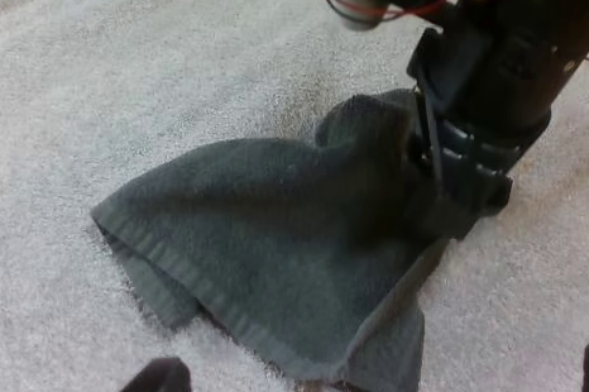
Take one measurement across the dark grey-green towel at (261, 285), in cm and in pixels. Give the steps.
Actual span ≈ 13.7 cm
Endpoints: (160, 319), (419, 235)
Span in pixels = sqrt((419 - 160)^2 + (319 - 235)^2) = 272 px
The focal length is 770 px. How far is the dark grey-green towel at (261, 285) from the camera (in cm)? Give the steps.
Depth = focal length * actual span / span in pixels = 770 * 13.7 / 272 = 38.8 cm
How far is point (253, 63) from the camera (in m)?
0.482
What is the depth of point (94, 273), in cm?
37.6
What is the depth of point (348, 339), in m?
0.377
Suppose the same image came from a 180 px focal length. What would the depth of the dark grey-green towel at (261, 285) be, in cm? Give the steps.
Depth = focal length * actual span / span in pixels = 180 * 13.7 / 272 = 9.1 cm
